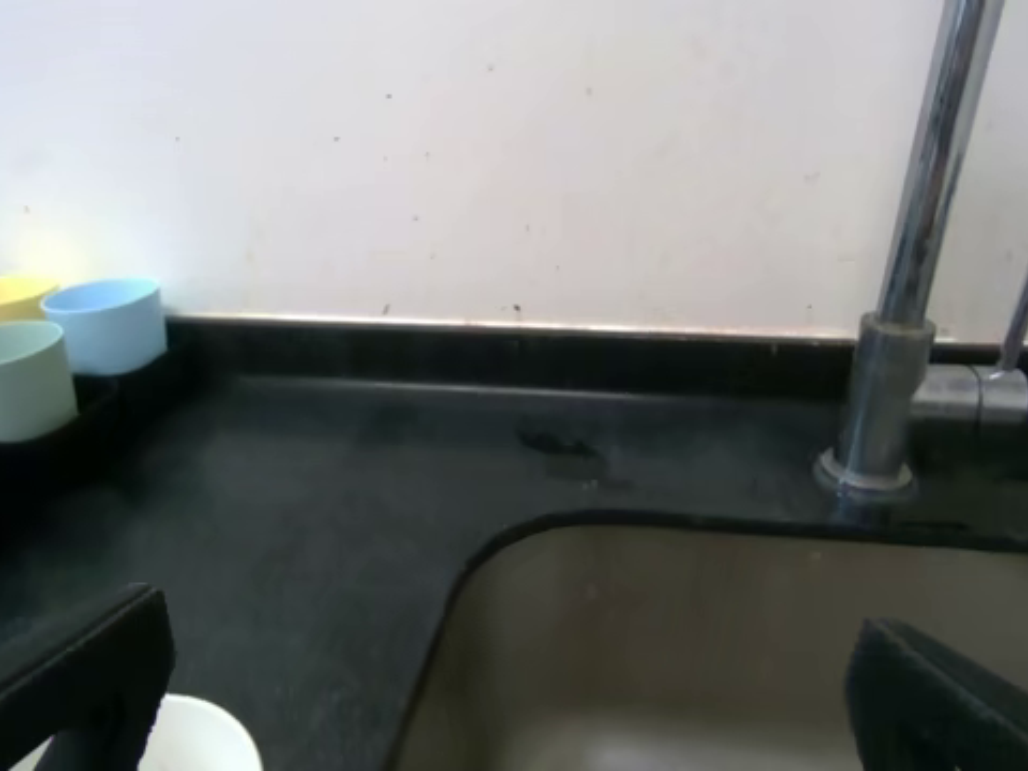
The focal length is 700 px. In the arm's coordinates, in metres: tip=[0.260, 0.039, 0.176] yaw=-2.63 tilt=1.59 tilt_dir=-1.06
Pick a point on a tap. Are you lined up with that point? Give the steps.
Tap: at (909, 279)
Going straight down, the gripper lands: below the image
Gap right in the image ≈ 0.198 m
Gap up in the image ≈ 0.275 m
Image right, in the arm's axes = (cos(yaw), sin(yaw)) = (cos(-2.63), sin(-2.63)) = (-0.872, -0.490)
Image up, in the arm's axes = (-sin(yaw), cos(yaw)) = (0.490, -0.872)
Move = gap right × image right + gap up × image up = 0.198 × (-0.872, -0.490) + 0.275 × (0.490, -0.872) = (-0.038, -0.337) m
New position = tip + move = (0.260, 0.039) + (-0.038, -0.337) = (0.222, -0.298) m
Length of the move = √((-0.038)² + (-0.337)²) = 0.339 m
Lined up (within 0.02 m)? 0.339 ≥ 0.02, so no
